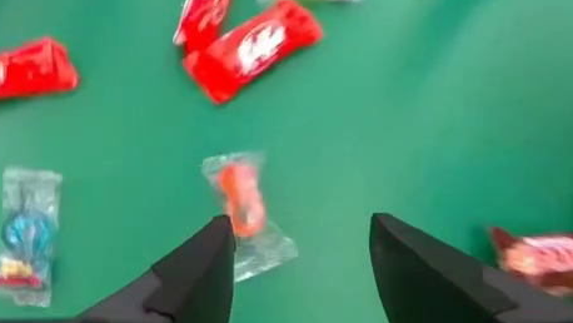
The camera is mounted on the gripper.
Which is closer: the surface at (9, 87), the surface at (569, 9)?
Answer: the surface at (9, 87)
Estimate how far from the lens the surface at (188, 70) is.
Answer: 277 millimeters
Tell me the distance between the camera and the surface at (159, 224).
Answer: 235 millimeters
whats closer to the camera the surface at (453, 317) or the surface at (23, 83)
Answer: the surface at (453, 317)
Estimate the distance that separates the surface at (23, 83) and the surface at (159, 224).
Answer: 125 millimeters
